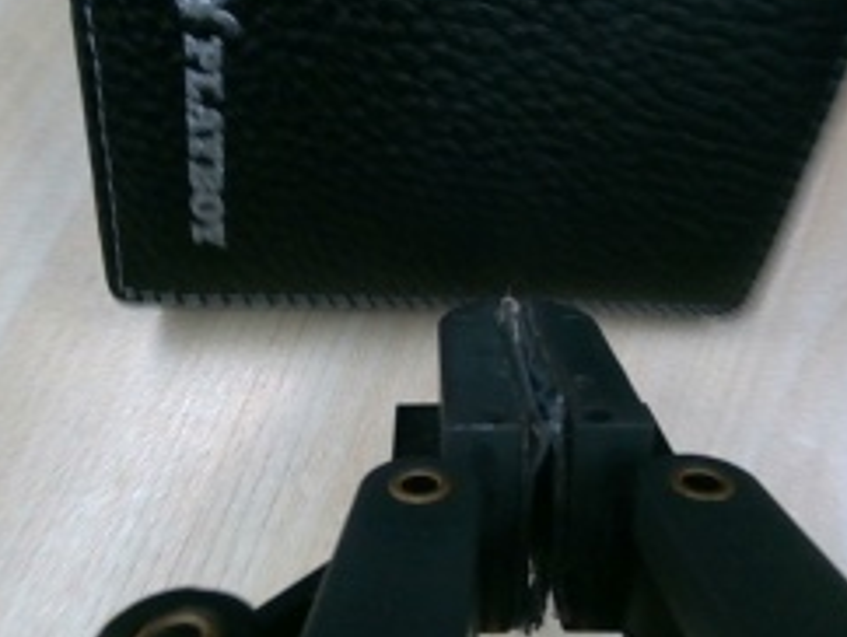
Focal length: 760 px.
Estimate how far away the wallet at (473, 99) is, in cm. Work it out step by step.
Actual span ≈ 10.2 cm
Opposite edges: (85, 99), (831, 99)
Apparent span = 831 − 85 = 746 px
Depth = focal length × actual span / apparent span = 760 × 10.2 / 746 = 10.4 cm
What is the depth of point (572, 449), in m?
0.069
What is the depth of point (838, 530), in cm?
12.4
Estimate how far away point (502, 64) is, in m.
0.101
